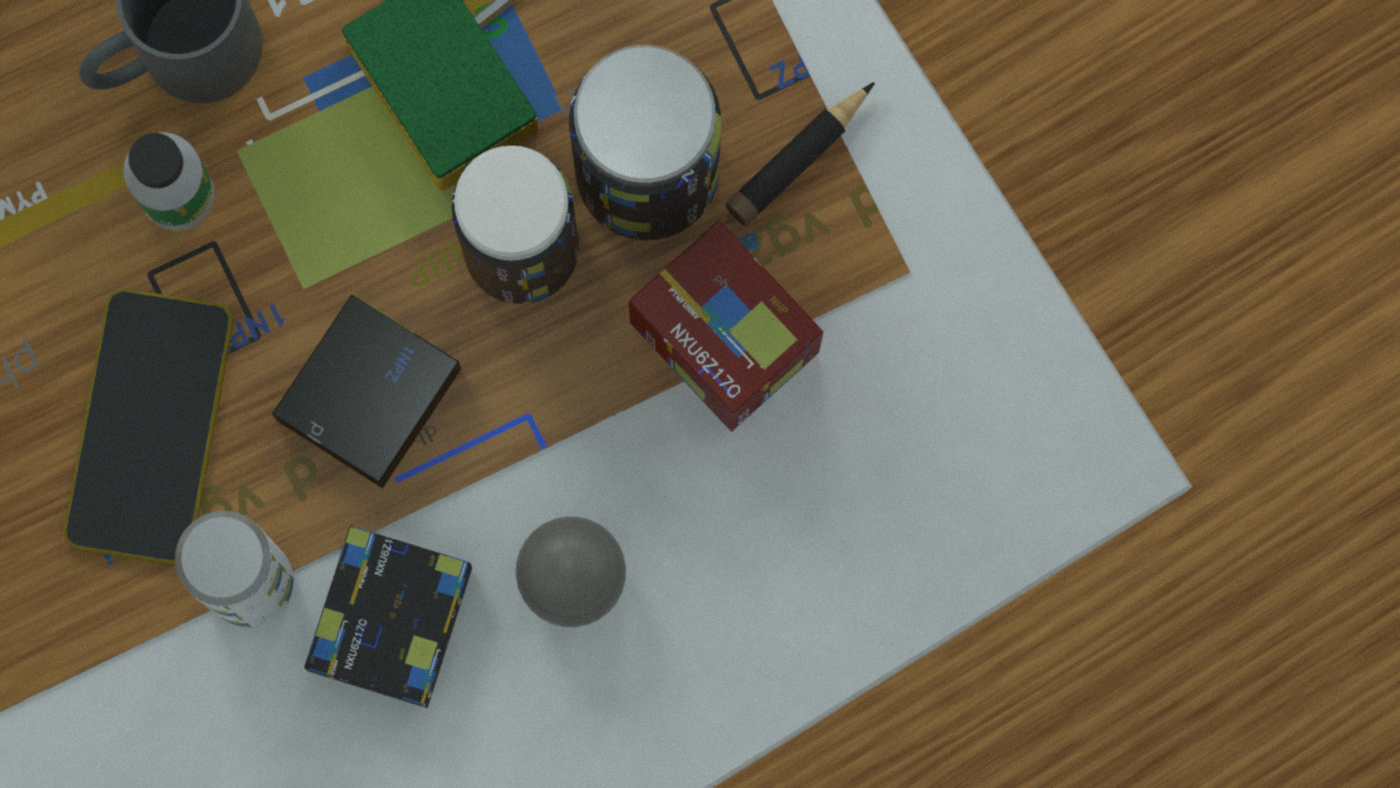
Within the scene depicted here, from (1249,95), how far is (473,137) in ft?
3.463

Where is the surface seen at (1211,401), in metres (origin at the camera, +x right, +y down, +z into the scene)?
(0.417, 0.006, 3.018)

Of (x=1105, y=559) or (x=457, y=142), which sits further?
(x=1105, y=559)

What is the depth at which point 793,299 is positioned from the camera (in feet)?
7.019

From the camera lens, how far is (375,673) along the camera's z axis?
2.149 meters

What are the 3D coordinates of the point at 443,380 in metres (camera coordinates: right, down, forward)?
(-0.151, -0.008, 2.177)

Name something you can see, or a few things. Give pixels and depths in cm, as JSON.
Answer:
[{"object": "box", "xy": [725, 325], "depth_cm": 213.6}, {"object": "bottle", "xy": [169, 181], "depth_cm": 212.7}]

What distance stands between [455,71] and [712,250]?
193 mm

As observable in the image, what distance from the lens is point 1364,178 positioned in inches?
120.01

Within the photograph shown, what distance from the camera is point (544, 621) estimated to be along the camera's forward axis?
7.168 feet

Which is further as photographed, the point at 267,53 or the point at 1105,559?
the point at 1105,559

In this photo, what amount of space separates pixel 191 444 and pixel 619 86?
34.5cm

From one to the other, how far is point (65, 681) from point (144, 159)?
12.33 inches

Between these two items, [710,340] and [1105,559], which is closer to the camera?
[710,340]

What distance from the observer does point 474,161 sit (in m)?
2.084

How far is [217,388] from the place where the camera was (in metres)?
2.195

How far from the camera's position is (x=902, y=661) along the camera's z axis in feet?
7.159

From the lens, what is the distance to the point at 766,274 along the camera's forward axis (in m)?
2.141
